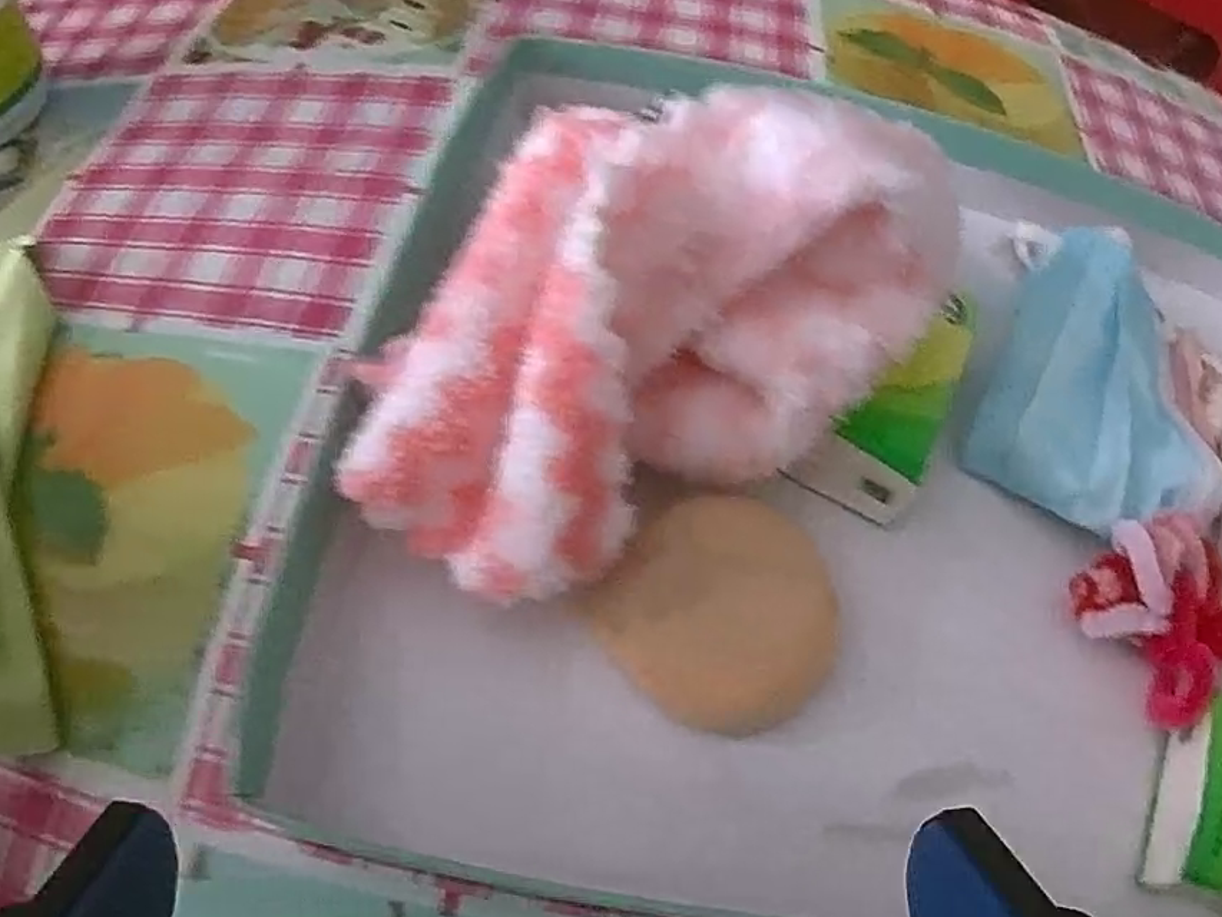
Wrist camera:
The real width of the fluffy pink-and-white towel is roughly 0.076 meters.
